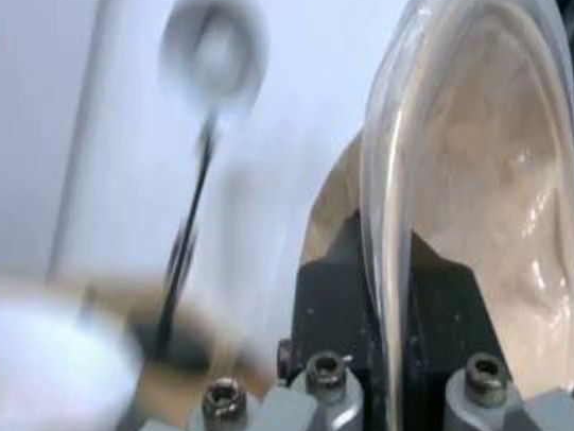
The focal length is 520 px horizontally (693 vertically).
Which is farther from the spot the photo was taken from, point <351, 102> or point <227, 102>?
Point <351, 102>

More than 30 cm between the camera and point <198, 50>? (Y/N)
Y

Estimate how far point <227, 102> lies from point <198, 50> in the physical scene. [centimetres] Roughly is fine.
6 cm

